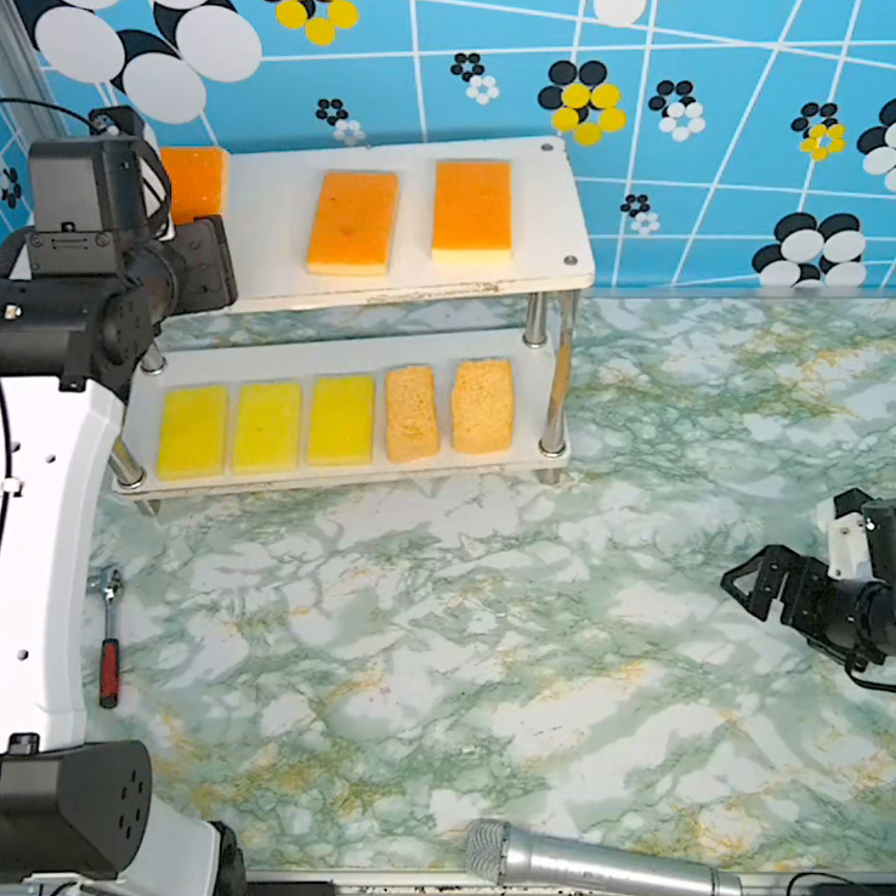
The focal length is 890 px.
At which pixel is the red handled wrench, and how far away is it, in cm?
(109, 648), 90.5 cm
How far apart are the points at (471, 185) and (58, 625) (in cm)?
51.6
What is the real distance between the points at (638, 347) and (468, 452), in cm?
30.7
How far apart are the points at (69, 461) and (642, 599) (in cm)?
65.8
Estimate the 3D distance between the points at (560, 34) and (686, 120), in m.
0.19
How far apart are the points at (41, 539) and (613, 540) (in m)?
0.67
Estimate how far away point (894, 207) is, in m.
1.16
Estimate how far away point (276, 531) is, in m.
1.00
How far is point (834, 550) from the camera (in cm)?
80.0
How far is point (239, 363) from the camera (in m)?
1.07
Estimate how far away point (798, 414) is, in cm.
110.4
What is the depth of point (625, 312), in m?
1.21
